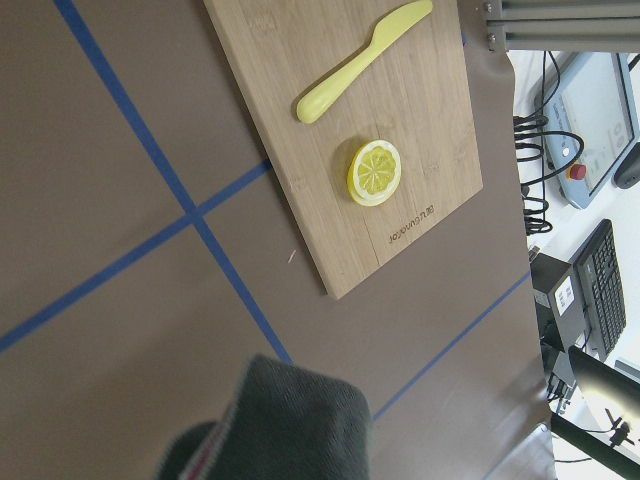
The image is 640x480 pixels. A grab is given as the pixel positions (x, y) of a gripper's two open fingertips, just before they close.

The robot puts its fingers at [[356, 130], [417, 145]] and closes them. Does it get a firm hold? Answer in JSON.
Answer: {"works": false, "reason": "slips"}

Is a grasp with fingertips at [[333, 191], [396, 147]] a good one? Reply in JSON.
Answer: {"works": true}

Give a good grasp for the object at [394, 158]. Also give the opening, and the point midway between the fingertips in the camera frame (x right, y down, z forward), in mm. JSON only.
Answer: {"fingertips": [[352, 212], [381, 129]], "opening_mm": 85, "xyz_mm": [46, -70, 458]}

